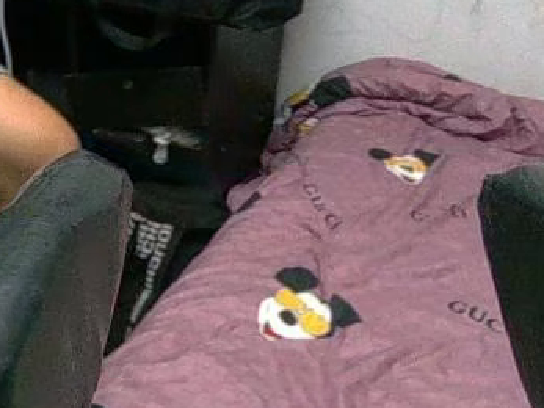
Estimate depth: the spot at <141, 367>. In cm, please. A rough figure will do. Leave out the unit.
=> 61
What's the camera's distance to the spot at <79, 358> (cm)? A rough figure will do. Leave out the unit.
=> 8
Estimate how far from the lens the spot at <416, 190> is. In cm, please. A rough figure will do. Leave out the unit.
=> 96
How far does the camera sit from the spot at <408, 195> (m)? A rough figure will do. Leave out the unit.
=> 0.94
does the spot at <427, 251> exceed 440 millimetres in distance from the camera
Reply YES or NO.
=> YES
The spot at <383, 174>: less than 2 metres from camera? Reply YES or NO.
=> YES
